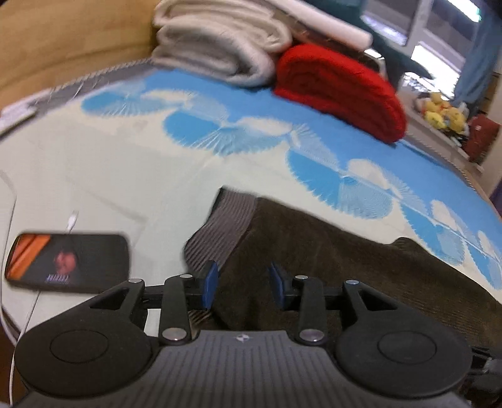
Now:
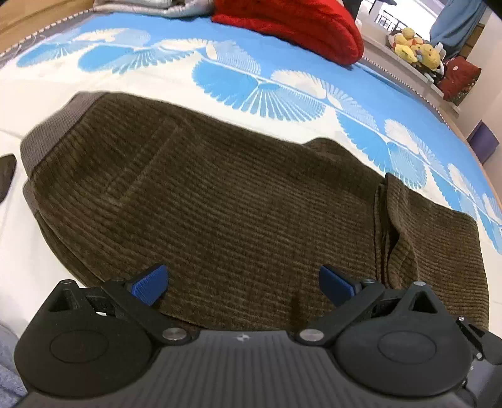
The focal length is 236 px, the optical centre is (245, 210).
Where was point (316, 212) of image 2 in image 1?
[408, 301]
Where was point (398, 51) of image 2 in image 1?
[429, 119]
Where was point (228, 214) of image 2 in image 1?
hidden
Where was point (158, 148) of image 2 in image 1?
[314, 260]
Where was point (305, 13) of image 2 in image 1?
[360, 94]
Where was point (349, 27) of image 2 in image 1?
[396, 107]
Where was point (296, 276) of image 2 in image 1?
hidden
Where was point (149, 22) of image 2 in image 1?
[217, 89]
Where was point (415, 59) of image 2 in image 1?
[443, 125]
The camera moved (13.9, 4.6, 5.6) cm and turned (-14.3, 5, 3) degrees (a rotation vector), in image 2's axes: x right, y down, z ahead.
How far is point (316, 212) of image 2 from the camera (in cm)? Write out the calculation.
Match in image 1: (408, 301)
Lens distortion: too large to triangulate
Depth by eye ≈ 24.5 cm
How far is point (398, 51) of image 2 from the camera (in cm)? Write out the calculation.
Match in image 1: (429, 119)
Lens distortion: too large to triangulate
Depth by eye ≈ 91.7 cm
